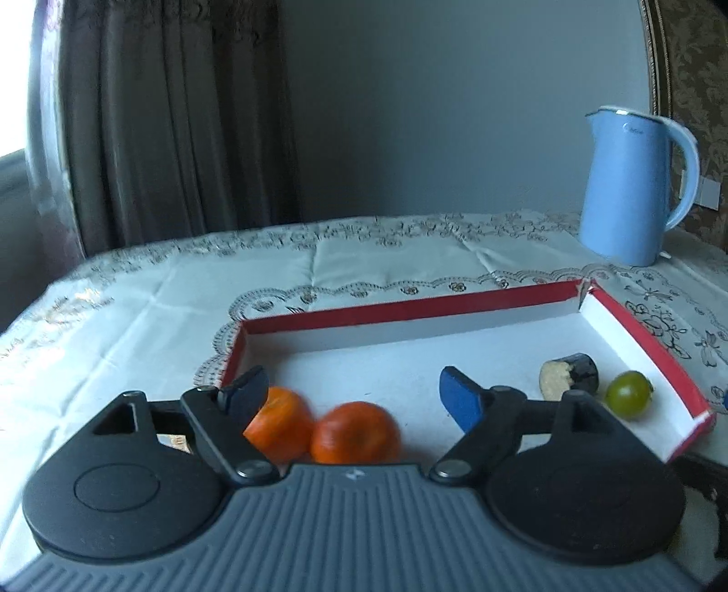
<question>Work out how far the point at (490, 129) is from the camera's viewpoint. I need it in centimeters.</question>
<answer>It's roughly 94 centimeters from the lens.</answer>
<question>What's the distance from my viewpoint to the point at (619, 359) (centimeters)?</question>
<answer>Close to 22 centimeters.</answer>
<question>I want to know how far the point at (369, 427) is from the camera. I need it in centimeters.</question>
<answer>The camera is 14 centimeters from the point at (369, 427).</answer>
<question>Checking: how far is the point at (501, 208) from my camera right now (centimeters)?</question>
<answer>It's 104 centimeters away.</answer>
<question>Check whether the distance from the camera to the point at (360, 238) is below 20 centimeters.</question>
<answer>No</answer>
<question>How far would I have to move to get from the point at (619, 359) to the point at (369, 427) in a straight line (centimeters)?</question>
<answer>Just about 23 centimeters.</answer>
